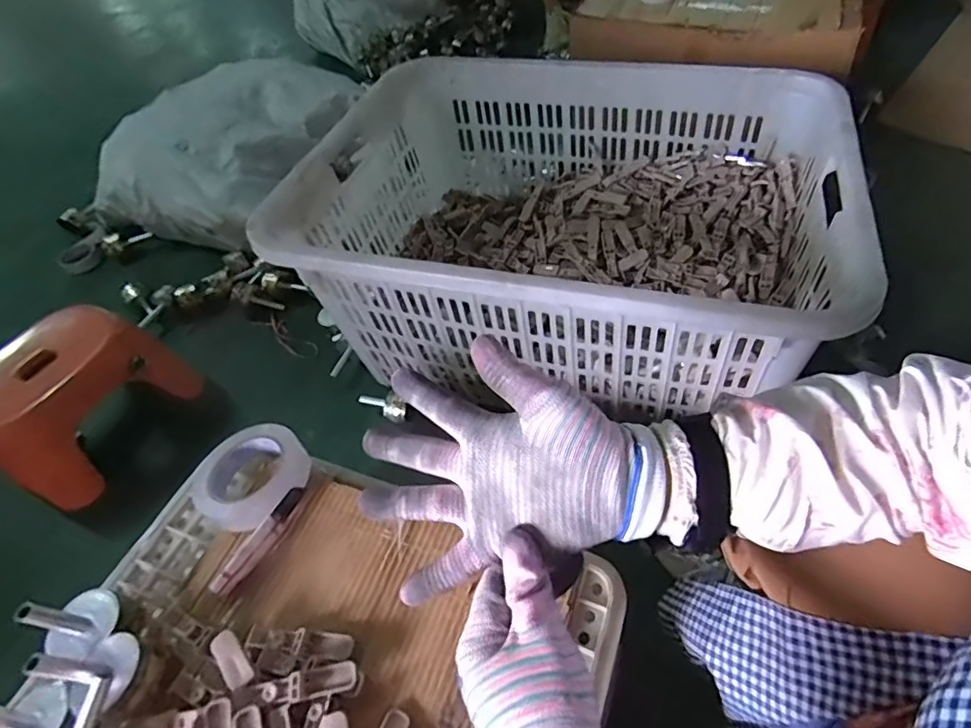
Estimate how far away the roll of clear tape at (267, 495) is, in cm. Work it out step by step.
Edge pixels: (200, 514), (294, 433)
Real size ≈ 13.8 cm
Size in the image = √((294 − 200)² + (514 − 433)²) = 124 px
Focal length ≈ 530 px
Depth = focal length × real size ÷ size in the image = 530 × 13.8 ÷ 124 = 59.0 cm
